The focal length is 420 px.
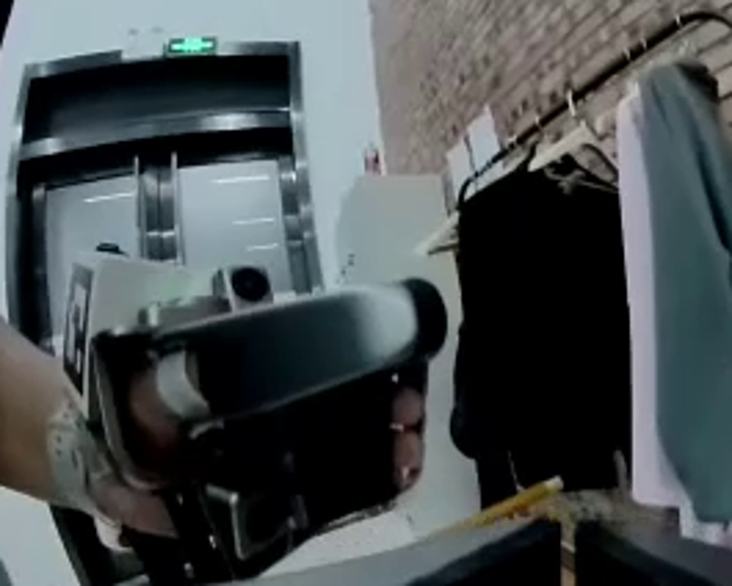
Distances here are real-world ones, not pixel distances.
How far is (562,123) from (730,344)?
0.675 meters

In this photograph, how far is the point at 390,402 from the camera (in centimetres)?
16.0

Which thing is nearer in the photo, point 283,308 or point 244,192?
point 283,308

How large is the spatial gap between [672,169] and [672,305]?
148mm

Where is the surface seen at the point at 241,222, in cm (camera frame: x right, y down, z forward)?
(-82.9, -45.6, 297.0)

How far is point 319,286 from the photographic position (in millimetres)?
2821

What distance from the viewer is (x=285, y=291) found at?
2923 mm

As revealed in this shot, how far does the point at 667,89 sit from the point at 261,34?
10.737ft

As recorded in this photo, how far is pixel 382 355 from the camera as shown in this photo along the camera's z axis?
4.84 inches

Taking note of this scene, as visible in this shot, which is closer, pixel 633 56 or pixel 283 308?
pixel 283 308

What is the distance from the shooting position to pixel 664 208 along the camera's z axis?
0.342 m

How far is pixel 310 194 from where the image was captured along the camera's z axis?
2893 millimetres

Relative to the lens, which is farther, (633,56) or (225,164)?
(225,164)

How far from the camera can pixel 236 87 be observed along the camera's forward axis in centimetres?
299.3

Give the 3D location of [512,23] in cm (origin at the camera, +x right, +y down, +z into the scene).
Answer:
(42.5, -95.6, 128.1)

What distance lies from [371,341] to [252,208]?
3012 mm

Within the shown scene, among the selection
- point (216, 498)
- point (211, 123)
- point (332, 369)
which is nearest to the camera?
point (332, 369)

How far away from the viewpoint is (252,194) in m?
2.993

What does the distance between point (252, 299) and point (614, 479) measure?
2.491 ft

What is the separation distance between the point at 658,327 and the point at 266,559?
0.389 meters

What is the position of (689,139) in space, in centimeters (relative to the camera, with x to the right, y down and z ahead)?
(34.0, -18.6, 35.5)

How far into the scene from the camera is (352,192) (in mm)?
2025

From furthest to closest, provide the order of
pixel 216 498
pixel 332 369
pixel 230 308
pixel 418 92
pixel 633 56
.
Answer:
1. pixel 418 92
2. pixel 633 56
3. pixel 230 308
4. pixel 216 498
5. pixel 332 369
